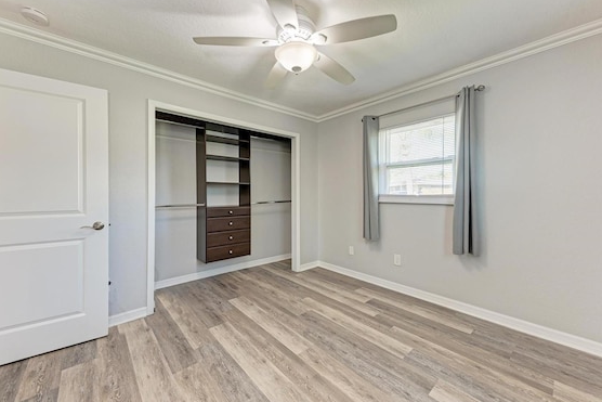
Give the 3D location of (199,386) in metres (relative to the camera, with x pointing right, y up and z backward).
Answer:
(-0.63, -1.15, -1.63)

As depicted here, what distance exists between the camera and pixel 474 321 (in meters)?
2.32

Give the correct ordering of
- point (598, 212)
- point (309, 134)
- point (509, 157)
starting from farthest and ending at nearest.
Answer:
1. point (309, 134)
2. point (509, 157)
3. point (598, 212)

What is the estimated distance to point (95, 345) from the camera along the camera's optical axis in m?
2.10

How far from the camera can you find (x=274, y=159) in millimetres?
4341

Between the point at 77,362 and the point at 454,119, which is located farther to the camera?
the point at 454,119

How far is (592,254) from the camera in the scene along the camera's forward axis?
182 centimetres

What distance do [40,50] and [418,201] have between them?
147 inches

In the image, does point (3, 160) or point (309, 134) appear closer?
point (3, 160)

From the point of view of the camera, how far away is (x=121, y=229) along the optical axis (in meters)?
2.42

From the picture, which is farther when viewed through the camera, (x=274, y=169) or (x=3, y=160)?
(x=274, y=169)

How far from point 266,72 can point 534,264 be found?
305 cm

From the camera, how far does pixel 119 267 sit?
2.43 meters

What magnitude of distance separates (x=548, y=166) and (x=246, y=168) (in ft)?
11.2

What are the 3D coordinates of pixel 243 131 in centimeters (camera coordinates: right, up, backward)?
(-83, 101, -360)

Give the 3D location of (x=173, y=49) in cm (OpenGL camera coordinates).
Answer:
(-112, 134, -219)

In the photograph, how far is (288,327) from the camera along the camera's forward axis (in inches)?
89.5

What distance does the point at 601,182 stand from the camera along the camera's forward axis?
1.77 metres

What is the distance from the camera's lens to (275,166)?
14.3ft

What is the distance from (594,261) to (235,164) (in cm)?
396

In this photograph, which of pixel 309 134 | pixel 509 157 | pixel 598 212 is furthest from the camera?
pixel 309 134

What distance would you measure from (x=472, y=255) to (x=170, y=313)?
304cm

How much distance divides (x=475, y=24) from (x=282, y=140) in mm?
2983
